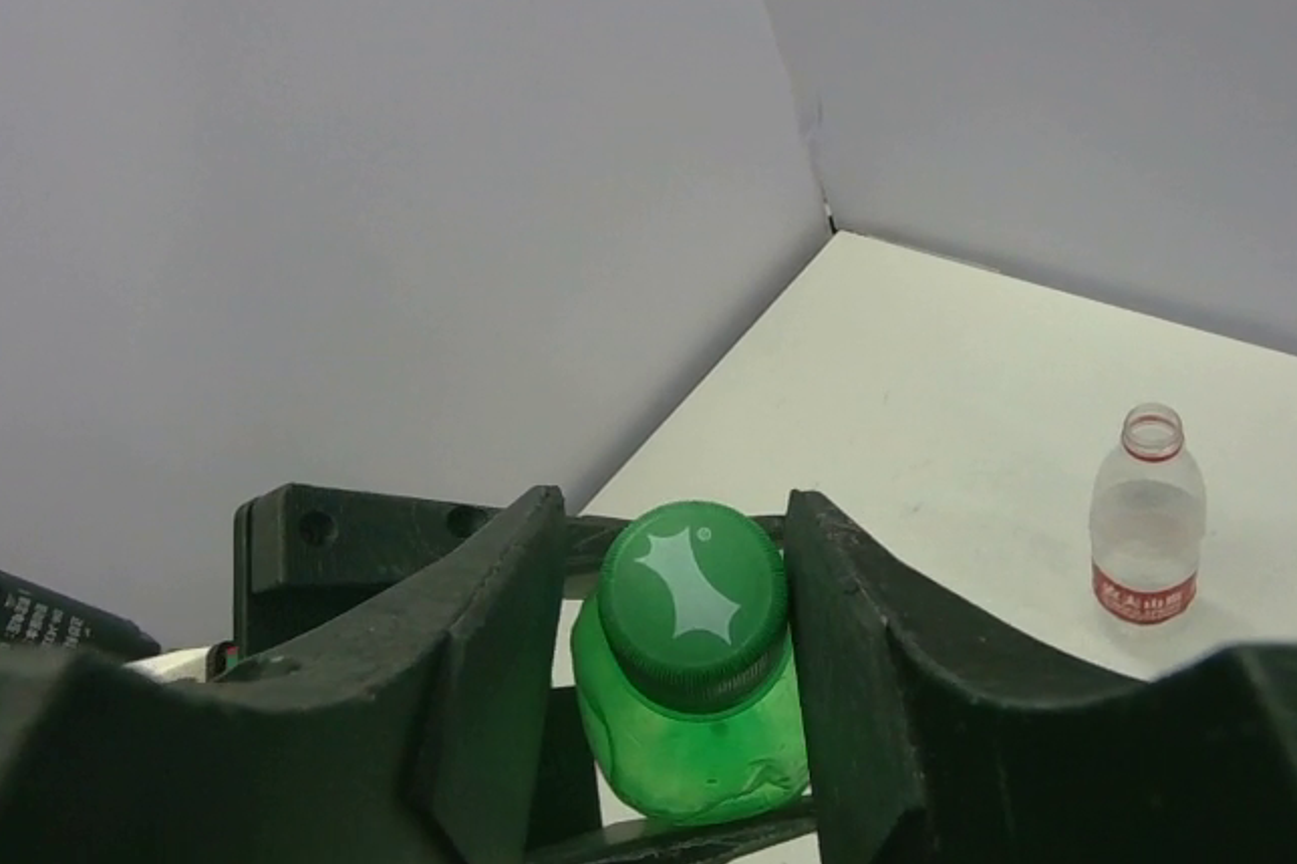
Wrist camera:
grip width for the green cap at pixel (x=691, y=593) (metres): 0.028
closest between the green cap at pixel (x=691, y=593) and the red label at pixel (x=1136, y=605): green cap
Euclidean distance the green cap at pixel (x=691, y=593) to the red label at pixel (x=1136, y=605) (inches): 21.5
